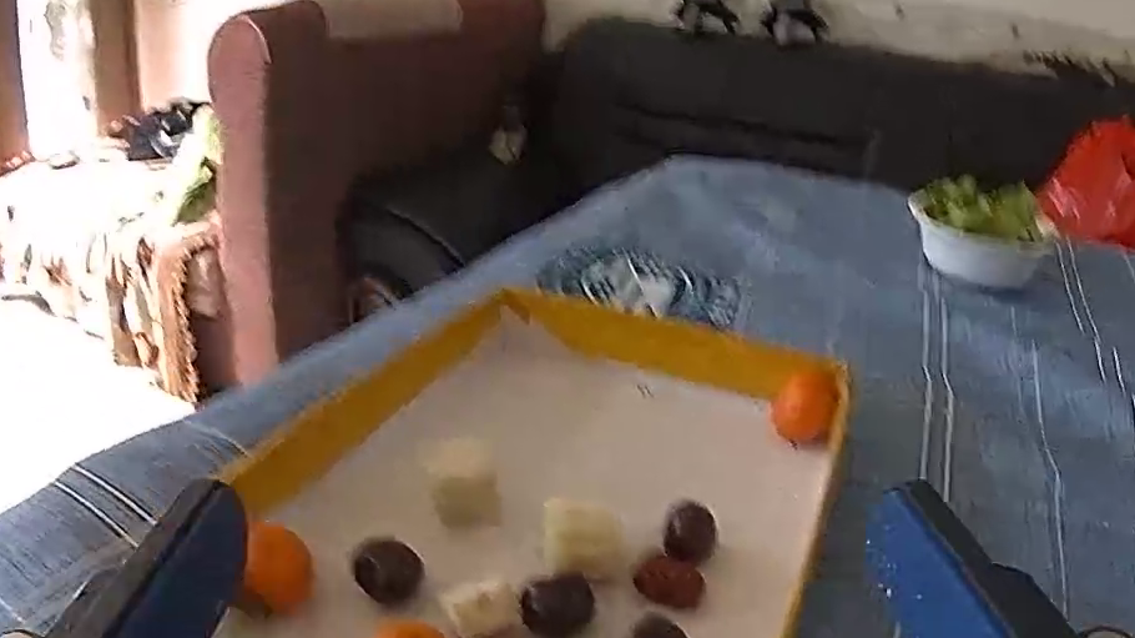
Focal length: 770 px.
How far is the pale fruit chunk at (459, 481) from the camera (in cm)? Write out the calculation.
Actual size: about 4.2 cm
Endpoints: (453, 438), (467, 526)
Size in pixels = sqrt((467 - 453)^2 + (526 - 438)^2) = 89 px
Distance = focal length * actual size / size in pixels = 770 * 4.2 / 89 = 36.3 cm
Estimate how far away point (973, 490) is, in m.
0.367
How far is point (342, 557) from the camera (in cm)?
31.2
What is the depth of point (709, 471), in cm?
38.7
